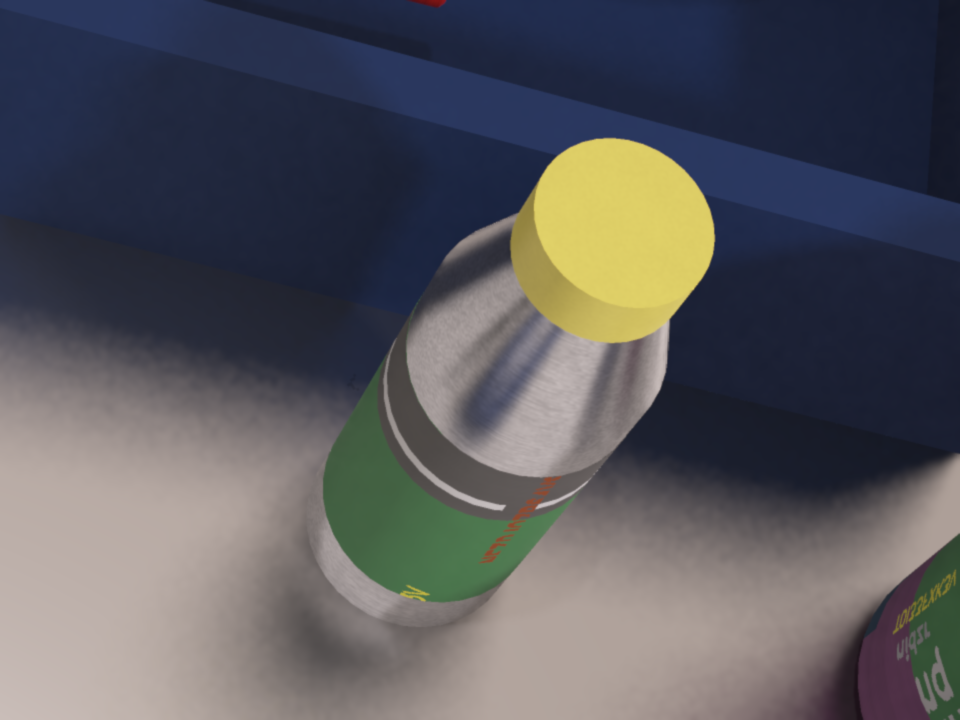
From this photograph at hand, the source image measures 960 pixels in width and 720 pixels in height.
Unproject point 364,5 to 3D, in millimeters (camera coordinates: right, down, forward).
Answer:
(-25, -77, 586)

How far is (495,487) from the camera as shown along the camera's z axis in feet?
1.53

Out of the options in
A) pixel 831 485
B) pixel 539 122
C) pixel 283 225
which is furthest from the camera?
pixel 831 485

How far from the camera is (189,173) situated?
0.52 metres

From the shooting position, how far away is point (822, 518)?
1.864ft

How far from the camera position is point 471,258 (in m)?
0.45

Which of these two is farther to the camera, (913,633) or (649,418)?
(649,418)

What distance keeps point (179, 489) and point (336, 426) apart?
0.04 m

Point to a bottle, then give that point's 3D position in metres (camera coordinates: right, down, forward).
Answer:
[510,385], at (0.005, 0.004, 0.443)

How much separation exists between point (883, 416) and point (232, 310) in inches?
5.51

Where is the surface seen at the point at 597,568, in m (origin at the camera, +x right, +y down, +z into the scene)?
(0.024, 0.042, 0.549)

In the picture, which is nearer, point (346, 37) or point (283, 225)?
point (283, 225)

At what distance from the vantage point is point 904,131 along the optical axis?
612mm

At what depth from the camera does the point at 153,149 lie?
514 mm

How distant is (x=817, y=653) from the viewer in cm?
55.5

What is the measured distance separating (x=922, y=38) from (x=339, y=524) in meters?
0.20

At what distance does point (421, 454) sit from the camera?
1.547 feet

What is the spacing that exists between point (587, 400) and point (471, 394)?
0.02m
